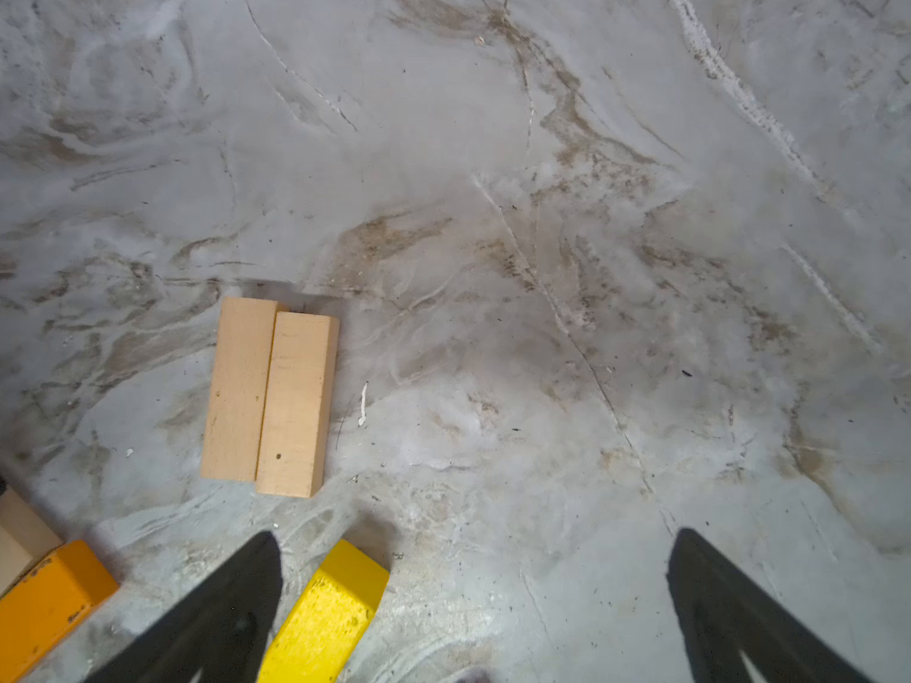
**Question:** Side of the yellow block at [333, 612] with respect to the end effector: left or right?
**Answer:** left

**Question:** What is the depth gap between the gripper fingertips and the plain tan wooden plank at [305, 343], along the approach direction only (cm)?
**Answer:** about 9.6 cm

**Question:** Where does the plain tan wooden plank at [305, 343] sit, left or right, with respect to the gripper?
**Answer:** left

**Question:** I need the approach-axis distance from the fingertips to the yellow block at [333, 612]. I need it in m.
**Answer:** about 0.032 m

